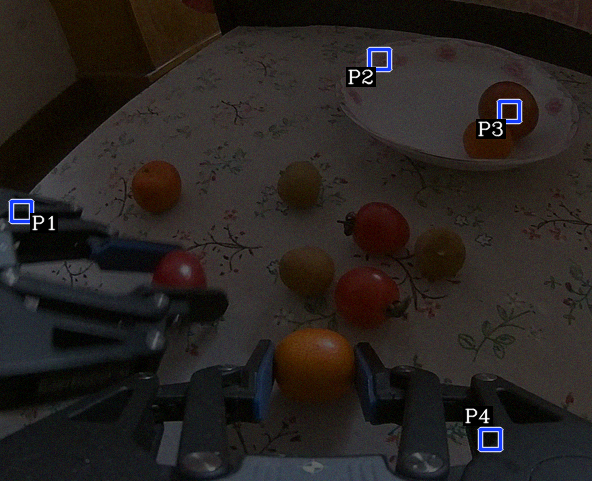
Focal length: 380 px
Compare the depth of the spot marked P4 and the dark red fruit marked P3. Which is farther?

The dark red fruit marked P3.

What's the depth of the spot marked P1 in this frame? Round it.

Approximately 15 cm.

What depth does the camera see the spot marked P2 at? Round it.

Approximately 29 cm.

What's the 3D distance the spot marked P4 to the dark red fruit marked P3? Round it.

Approximately 21 cm.

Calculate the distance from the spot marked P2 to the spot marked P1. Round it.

Approximately 29 cm.

